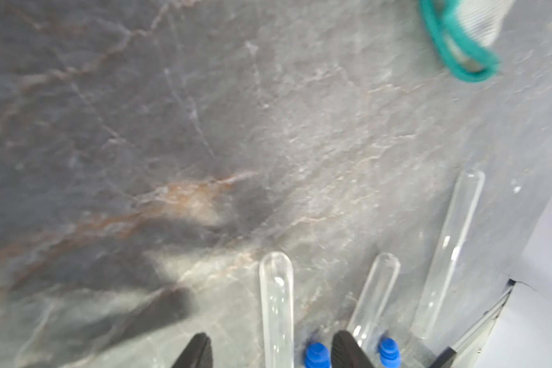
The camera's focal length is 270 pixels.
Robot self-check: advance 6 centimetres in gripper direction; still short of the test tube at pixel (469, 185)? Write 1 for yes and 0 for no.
1
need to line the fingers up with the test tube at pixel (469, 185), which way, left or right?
right
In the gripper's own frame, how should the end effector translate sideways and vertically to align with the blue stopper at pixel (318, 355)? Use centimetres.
right by 3.1; down by 6.3
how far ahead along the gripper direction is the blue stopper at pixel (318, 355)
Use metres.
0.040
